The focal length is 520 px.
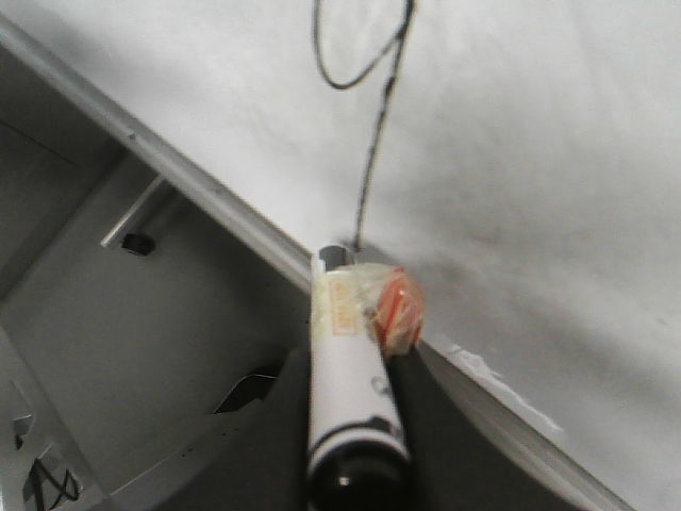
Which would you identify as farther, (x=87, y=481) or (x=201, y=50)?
(x=87, y=481)

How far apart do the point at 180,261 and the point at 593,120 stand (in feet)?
4.23

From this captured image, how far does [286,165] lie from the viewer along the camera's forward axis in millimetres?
216

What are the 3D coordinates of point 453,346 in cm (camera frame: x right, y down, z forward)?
(4.2, 3.9, 20.2)

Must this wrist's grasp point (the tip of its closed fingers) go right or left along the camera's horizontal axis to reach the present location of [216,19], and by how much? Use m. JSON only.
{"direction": "left", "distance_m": 0.050}

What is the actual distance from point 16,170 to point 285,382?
1267 mm

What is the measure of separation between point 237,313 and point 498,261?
3.734 ft

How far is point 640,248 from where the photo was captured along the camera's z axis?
0.479 ft

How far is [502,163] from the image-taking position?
15.9 cm

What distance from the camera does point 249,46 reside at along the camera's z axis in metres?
0.20

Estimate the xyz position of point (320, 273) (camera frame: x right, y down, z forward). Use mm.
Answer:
(-7, 8, 144)

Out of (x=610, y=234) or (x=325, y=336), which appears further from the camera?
(x=610, y=234)

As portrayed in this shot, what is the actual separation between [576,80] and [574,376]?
0.10 meters

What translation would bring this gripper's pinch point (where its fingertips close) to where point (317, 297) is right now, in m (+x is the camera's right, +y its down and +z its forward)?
(-0.007, -0.019, 0.011)

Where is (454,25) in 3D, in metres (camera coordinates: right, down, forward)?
(0.032, -0.063, 0.150)

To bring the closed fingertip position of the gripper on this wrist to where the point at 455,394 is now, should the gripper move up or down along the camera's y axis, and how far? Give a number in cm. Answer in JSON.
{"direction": "down", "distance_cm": 2.7}

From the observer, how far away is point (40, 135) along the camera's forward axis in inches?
43.71

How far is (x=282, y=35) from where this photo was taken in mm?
188

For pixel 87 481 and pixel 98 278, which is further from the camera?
pixel 98 278

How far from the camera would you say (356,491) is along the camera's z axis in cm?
7.1

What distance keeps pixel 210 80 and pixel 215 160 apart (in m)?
0.04

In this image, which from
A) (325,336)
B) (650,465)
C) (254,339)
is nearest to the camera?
(325,336)

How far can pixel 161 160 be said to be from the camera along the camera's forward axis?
0.27 meters

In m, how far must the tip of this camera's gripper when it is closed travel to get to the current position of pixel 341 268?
0.04

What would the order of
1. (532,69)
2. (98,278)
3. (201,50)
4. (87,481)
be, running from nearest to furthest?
1. (532,69)
2. (201,50)
3. (87,481)
4. (98,278)

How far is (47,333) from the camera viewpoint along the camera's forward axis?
1360 mm
